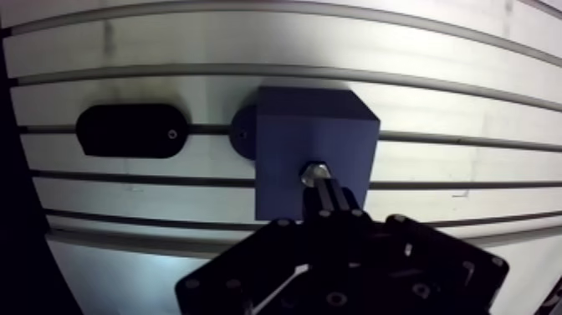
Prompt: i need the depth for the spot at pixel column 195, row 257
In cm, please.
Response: 30.7

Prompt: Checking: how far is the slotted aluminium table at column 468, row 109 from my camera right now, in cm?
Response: 25.1

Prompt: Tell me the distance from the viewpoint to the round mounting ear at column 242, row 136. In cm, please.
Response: 25.2

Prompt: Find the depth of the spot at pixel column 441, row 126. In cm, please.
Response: 25.9

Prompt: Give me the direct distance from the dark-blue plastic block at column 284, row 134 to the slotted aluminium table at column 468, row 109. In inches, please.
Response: 7.4

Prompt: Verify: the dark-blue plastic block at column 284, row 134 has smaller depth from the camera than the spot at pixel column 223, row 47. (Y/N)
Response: Y

